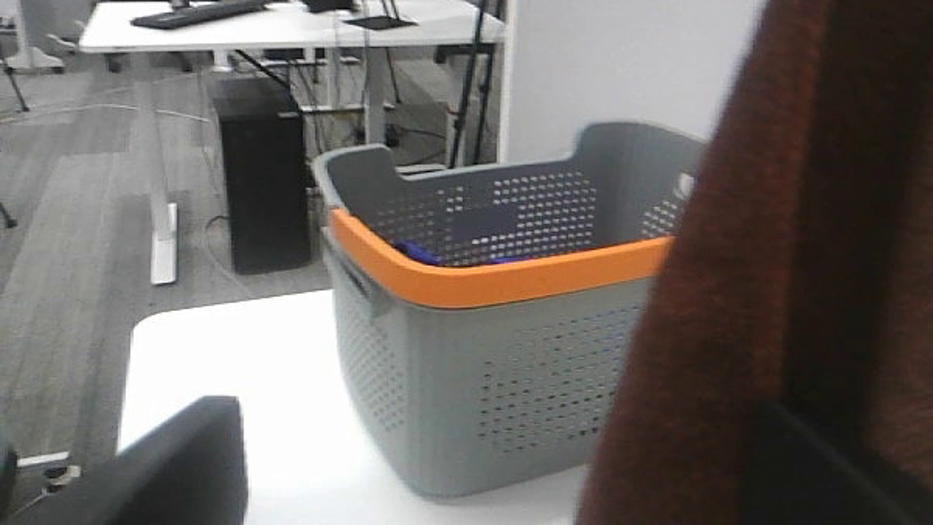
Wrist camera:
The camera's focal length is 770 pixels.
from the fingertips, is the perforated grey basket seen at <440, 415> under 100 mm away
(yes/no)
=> no
